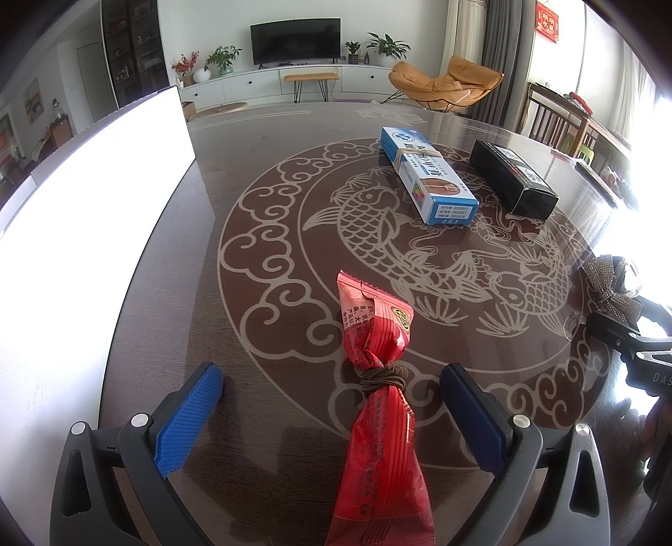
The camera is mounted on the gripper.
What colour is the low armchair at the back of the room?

The armchair is tan-orange.

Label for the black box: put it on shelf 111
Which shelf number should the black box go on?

Shelf 111

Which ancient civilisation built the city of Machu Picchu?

Machu Picchu was built by the Inca.

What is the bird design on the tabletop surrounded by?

It's a fish design, surrounded by swirls.

Figure out whether the black box at column 513, row 179 or the snack packet at column 380, row 403 is nearer the camera.

snack packet

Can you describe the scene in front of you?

A glossy dark table with a fish pattern fills most of the view, and a red packet with a dark band around its middle lies between my gripper's fingers. A blue and white box and a black box sit further back on the table. Beyond it is a bright living room with a television, potted plants and a tan chair.

What distance is the blue box at column 426, row 179 from the camera at? (in inches) Number only.

6.8

